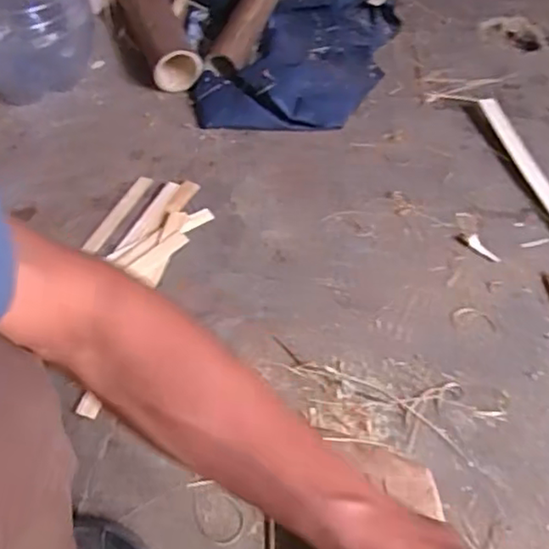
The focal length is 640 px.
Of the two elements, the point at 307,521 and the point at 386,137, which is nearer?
the point at 307,521

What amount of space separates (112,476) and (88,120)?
60.7 centimetres

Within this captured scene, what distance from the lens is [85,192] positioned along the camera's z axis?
0.96m

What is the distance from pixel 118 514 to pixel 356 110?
0.71 meters

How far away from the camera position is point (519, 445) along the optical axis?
0.75m

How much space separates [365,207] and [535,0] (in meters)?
0.75

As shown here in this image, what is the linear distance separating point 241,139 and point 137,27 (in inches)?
12.85

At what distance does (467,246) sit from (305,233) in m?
0.22

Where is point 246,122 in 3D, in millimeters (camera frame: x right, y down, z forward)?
(-46, -248, 1030)

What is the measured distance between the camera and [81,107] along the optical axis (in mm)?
1056

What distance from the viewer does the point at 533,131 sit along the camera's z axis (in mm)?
1046

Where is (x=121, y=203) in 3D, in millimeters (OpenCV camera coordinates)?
(-225, -105, 928)

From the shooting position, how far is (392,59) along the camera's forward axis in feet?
3.77

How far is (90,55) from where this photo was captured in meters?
1.11

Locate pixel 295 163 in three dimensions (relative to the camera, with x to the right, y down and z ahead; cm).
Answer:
(3.2, -17.3, 99.1)

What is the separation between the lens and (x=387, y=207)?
94.2 cm

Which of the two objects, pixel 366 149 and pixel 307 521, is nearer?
pixel 307 521

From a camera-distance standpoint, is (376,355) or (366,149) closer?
(376,355)

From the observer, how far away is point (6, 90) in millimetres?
1056

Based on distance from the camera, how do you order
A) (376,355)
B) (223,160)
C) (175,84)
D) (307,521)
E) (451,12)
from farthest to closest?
(451,12) → (175,84) → (223,160) → (376,355) → (307,521)

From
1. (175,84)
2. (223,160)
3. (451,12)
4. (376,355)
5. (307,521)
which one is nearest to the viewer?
(307,521)

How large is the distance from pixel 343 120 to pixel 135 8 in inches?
18.41

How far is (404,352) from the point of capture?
80.3 cm
